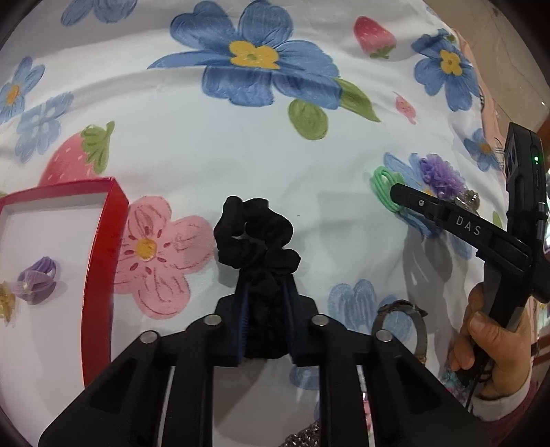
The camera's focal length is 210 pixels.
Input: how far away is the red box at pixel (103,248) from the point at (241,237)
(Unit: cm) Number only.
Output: 8.2
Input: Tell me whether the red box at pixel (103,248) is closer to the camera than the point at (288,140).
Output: yep
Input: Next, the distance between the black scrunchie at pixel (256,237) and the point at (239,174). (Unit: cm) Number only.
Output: 5.8
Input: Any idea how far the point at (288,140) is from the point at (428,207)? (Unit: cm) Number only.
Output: 13.6
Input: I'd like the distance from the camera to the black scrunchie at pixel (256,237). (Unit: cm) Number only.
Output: 11.9
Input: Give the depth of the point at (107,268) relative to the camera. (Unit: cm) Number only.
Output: 9.9
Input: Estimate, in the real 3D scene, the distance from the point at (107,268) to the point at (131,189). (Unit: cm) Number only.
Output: 6.3
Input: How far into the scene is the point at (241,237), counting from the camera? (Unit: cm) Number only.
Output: 11.6
